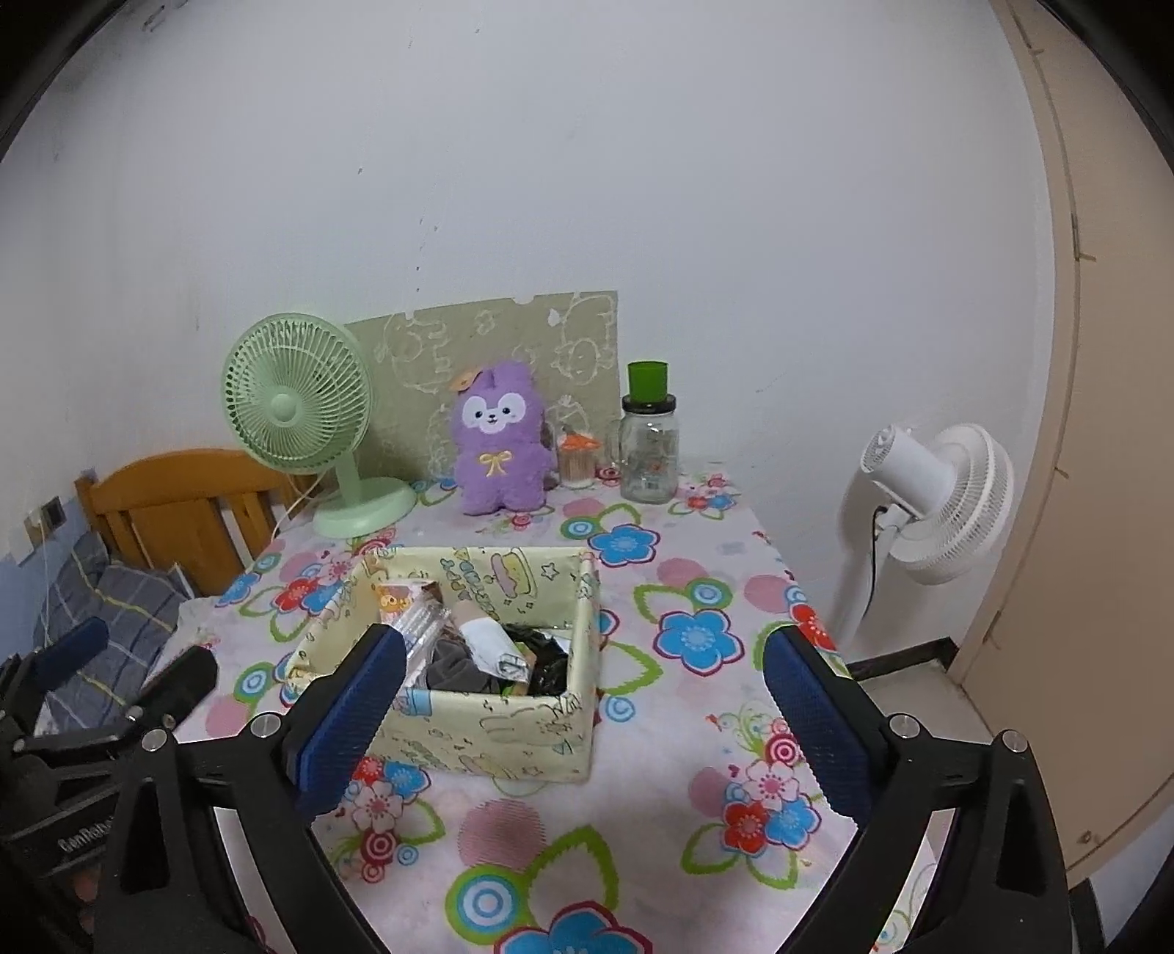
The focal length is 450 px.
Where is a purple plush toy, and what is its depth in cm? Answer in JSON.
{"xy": [500, 447], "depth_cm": 59.9}
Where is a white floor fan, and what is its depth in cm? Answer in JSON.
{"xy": [931, 498], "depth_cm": 56.4}
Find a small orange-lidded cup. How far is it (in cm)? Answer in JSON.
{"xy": [577, 461], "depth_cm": 65.2}
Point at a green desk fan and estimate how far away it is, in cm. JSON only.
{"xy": [309, 419], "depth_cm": 46.6}
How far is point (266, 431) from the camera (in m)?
0.457
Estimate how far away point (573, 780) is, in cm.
25.7
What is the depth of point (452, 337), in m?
0.646
